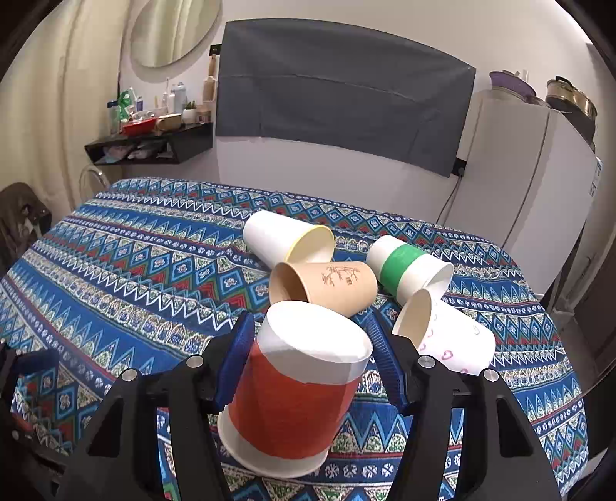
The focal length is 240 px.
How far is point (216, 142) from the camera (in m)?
0.999
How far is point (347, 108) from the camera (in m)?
0.849
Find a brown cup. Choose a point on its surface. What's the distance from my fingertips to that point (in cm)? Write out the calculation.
Where the fingertips would meet: pixel (308, 321), depth ≈ 12.9 cm
Brown cup: pixel (345, 286), depth ≈ 19.6 cm
Ahead = object depth - fingertip depth = 19.6 - 12.9 = 6.7 cm
Right of the fingertips ≈ 3.2 cm
Down from the fingertips ≈ -1.2 cm
Total distance = √(ahead² + right² + down²) = √(6.7² + 3.2² + (-1.2)²) = 7.5 cm
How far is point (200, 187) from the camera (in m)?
0.428
